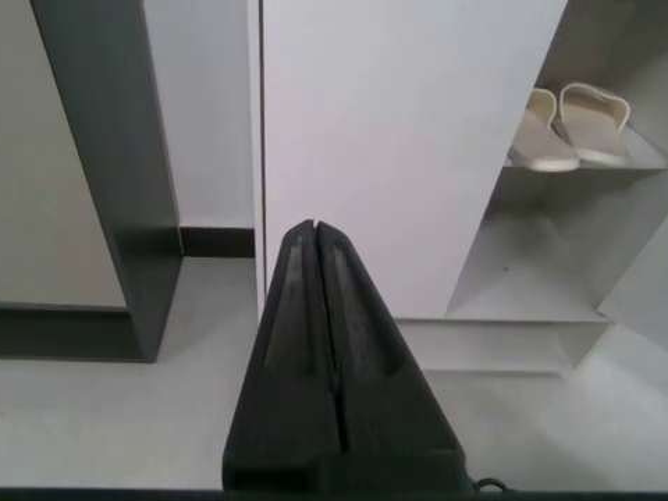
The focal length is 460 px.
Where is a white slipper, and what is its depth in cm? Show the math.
Location: (593, 110)
Edges: (555, 117), (621, 129)
Span in the image = sqrt((621 - 555)**2 + (129 - 117)**2) = 67 px
True span ~ 7.4 cm
Depth = focal length * true span / span in the image = 460 * 7.4 / 67 = 50.8 cm
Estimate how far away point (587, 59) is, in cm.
57.8
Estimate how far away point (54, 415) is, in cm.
60.2
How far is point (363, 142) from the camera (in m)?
0.41
